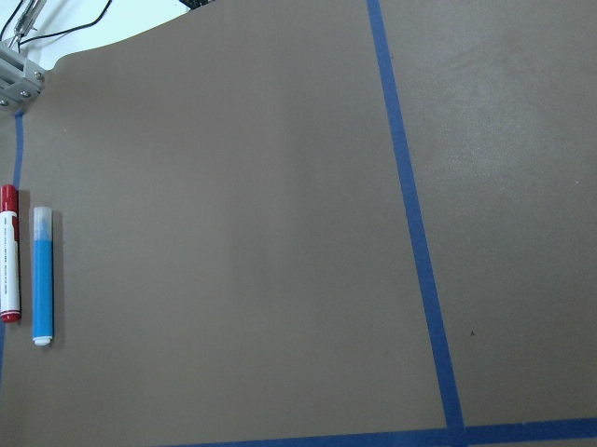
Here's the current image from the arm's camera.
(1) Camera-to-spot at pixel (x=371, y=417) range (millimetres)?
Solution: 276mm.
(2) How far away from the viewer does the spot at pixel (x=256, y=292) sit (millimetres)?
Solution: 329mm.
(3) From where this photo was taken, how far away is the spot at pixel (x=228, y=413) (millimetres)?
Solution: 311mm.
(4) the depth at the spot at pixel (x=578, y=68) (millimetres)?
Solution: 288mm.
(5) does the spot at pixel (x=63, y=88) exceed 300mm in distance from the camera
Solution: Yes.
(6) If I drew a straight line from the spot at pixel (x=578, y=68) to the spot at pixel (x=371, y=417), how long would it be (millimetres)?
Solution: 270mm.
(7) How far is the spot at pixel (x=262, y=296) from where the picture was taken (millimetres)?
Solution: 326mm.
